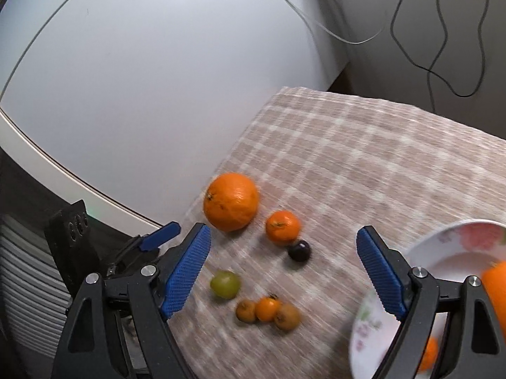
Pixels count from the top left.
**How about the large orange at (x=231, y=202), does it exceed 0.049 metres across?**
yes

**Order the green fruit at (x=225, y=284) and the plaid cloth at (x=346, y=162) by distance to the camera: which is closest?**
green fruit

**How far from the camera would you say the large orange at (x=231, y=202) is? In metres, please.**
0.236

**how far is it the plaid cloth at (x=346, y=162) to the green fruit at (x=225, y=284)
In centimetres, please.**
19.6

